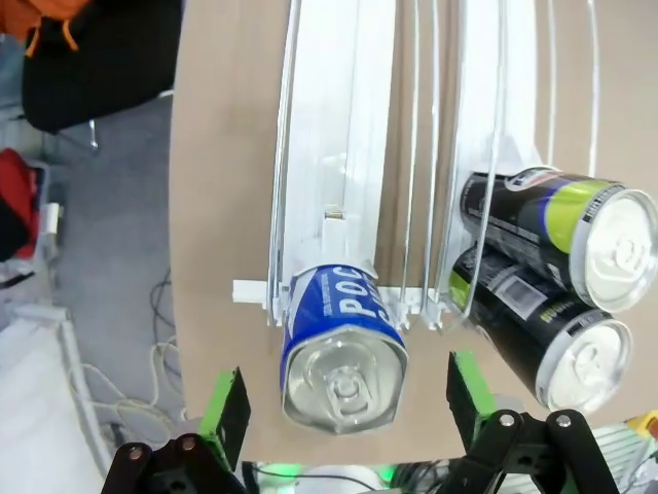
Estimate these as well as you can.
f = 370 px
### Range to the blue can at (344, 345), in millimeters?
127 millimeters

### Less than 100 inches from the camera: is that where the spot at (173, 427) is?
Yes

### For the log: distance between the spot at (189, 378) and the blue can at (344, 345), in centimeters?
22 centimeters

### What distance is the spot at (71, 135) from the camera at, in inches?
41 inches

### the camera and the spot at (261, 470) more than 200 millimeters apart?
Yes

